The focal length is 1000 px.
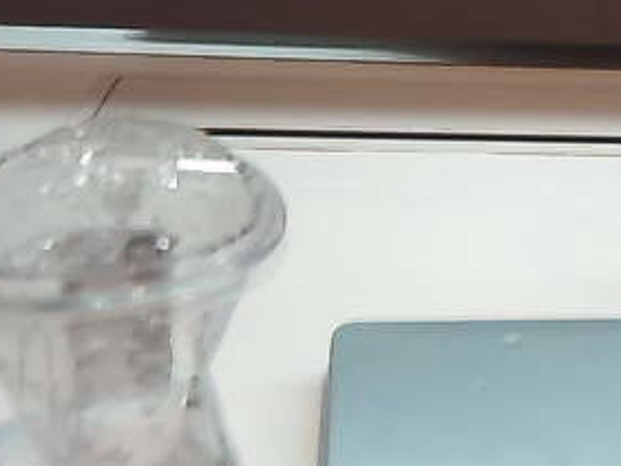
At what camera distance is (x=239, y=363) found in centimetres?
41.7

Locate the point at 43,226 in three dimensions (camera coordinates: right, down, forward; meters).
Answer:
(-0.066, -0.002, 0.270)

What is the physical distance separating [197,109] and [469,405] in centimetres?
35.3

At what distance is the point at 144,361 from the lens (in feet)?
0.827

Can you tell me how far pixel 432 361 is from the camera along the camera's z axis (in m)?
0.377

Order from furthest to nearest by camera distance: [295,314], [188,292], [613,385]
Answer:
[295,314], [613,385], [188,292]

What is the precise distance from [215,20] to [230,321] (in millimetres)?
337

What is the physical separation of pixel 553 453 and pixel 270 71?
440 millimetres

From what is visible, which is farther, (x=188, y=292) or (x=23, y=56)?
(x=23, y=56)

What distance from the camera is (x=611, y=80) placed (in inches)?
27.55

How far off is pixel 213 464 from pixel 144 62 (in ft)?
1.557

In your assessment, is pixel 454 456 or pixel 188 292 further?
pixel 454 456

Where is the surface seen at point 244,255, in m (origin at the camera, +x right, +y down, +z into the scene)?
(-0.016, 0.006, 0.259)

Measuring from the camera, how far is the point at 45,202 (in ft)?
0.914

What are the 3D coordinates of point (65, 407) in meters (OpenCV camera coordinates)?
(-0.057, 0.042, 0.255)

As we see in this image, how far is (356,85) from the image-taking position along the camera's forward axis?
69.2 cm

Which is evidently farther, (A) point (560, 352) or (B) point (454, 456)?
(A) point (560, 352)

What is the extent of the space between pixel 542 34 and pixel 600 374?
1.311 ft

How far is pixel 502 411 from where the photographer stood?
350 mm

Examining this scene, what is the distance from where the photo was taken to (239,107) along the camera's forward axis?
25.84 inches

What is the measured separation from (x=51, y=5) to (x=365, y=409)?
47.1 cm

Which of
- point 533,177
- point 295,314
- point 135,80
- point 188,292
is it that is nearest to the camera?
point 188,292

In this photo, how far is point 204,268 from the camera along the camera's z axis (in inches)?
9.96
